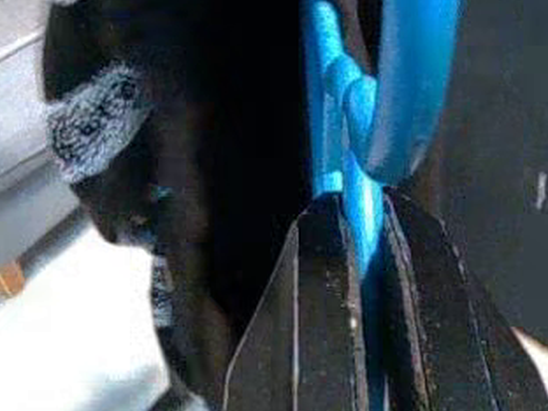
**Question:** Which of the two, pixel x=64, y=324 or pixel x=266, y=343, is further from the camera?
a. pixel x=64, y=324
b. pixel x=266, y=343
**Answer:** a

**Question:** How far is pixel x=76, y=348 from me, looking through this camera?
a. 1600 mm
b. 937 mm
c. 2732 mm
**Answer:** b

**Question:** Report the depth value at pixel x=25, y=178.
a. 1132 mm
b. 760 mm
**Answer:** b

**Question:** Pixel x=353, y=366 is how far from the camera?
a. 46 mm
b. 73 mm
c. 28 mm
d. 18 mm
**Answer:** b

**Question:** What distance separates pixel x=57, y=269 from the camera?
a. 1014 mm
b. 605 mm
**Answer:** a

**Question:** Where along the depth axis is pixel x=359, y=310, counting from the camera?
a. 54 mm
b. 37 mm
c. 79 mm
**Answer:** c

